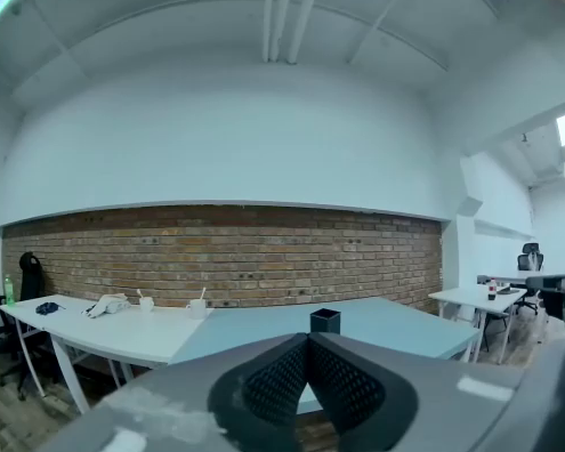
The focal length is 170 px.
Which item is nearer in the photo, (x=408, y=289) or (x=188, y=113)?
(x=188, y=113)

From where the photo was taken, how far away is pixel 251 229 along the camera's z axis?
42.03 inches

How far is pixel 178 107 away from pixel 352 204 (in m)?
1.353

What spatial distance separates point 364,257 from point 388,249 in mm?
234

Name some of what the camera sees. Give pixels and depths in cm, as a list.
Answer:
- pen holder [325,321]: 51.0 cm

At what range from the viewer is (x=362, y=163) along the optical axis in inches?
43.60

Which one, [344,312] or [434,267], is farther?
[434,267]

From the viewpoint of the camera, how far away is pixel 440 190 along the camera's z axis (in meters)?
1.202

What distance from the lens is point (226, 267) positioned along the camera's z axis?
1.011 meters

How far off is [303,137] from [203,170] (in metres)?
0.651

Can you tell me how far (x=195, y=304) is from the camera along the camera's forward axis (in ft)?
2.528

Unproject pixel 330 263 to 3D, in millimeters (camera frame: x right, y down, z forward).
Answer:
(320, 247, 1101)

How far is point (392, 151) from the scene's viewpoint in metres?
1.170

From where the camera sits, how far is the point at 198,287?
96.8cm

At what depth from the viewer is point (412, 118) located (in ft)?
4.234

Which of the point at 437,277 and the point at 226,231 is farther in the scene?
the point at 437,277

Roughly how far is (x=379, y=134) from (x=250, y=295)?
4.997ft

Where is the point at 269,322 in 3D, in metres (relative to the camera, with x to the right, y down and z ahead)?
(-0.068, 0.465, 0.756)
